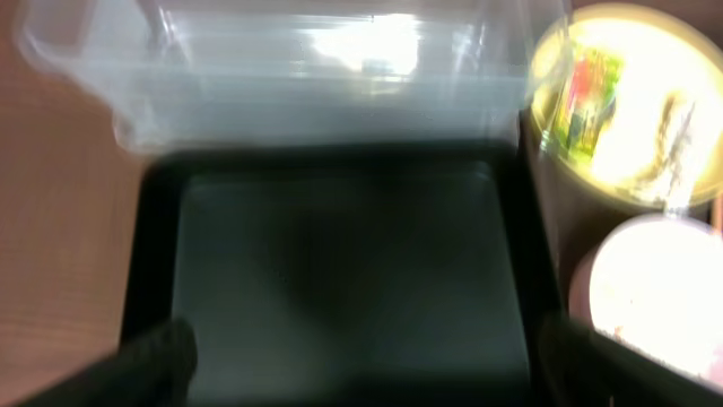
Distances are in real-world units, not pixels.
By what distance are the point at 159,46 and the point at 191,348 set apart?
32.0 cm

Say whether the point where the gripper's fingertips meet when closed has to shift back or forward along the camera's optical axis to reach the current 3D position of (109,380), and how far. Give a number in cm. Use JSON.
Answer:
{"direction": "back", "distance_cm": 3.1}

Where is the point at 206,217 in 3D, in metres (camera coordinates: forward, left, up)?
(0.277, 0.120, -0.010)

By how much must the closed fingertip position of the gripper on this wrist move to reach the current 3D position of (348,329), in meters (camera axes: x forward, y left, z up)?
(0.161, 0.010, -0.054)

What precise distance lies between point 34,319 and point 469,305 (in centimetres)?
30.5

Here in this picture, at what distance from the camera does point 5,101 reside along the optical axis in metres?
0.306

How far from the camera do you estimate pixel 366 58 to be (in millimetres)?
329

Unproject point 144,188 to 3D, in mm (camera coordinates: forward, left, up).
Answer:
(244, 148, 11)

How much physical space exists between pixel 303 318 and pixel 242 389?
2.33 inches

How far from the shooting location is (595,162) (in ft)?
0.994

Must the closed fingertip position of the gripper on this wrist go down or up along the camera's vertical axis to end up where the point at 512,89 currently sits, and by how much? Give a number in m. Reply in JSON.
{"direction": "up", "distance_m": 0.105}

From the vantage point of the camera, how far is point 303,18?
33.8 cm

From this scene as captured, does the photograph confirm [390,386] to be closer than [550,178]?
Yes

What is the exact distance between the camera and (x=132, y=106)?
25.6cm

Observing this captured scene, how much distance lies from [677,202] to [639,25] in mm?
168

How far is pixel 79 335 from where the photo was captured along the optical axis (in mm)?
249

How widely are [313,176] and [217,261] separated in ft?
0.311

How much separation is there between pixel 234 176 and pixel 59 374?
17.4 centimetres

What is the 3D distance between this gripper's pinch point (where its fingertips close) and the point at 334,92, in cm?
17.2

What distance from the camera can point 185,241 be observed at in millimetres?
270

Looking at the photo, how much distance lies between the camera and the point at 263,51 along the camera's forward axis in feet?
1.074

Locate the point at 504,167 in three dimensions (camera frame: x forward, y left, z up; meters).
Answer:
(0.280, -0.107, 0.028)

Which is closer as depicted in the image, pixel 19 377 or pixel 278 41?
pixel 19 377

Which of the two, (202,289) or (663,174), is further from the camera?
(663,174)

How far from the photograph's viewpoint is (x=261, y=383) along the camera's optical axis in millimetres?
243
